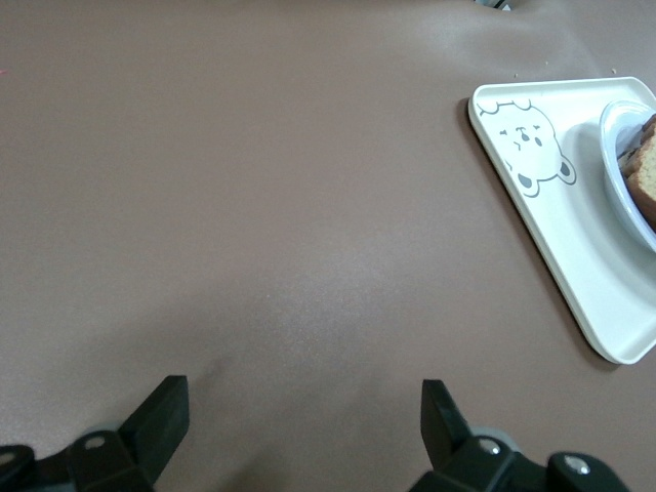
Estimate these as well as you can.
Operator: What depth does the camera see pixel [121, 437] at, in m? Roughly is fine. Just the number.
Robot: 0.11
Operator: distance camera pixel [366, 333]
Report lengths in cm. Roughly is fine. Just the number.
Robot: 23
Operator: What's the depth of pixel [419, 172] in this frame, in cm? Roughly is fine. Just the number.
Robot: 31
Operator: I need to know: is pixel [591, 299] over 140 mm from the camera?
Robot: Yes
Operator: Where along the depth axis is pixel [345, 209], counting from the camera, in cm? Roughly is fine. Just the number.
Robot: 27
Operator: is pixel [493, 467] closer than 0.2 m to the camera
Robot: Yes
